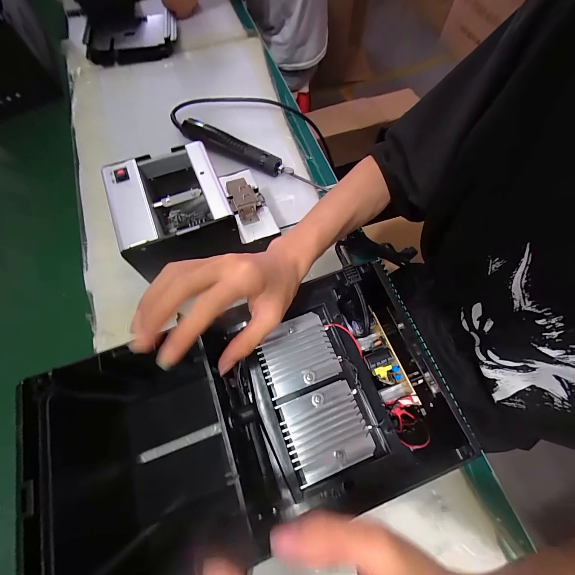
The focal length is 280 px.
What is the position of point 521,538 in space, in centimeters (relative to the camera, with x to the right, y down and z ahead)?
(26.0, 27.9, 31.4)

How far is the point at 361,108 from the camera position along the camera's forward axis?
3.606 feet

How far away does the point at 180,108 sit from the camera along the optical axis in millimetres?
538

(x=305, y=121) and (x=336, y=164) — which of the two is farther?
(x=336, y=164)

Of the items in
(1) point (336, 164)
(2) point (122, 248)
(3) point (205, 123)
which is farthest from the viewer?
(1) point (336, 164)

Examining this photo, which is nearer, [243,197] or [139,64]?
[243,197]

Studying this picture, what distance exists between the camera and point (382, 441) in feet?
0.854

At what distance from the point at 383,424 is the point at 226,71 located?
0.737 metres

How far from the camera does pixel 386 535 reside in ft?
0.505

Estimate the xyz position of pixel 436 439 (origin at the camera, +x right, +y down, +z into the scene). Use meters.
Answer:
(0.134, 0.137, 0.254)

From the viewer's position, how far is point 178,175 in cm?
37.1

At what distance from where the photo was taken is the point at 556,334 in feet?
0.750

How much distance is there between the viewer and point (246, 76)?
625 millimetres

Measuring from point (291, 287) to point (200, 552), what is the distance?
9.36 inches

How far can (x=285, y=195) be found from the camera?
493mm

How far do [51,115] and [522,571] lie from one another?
1.045 meters

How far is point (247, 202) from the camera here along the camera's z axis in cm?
37.0

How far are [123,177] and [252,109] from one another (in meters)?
0.358

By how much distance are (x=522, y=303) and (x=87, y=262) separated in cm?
56.9

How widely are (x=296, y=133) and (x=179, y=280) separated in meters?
0.482

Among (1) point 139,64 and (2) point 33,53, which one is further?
(1) point 139,64

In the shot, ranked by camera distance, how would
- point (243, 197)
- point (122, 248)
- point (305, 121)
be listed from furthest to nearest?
1. point (305, 121)
2. point (243, 197)
3. point (122, 248)

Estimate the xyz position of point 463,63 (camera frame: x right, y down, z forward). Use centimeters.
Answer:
(14.9, -18.9, 24.0)
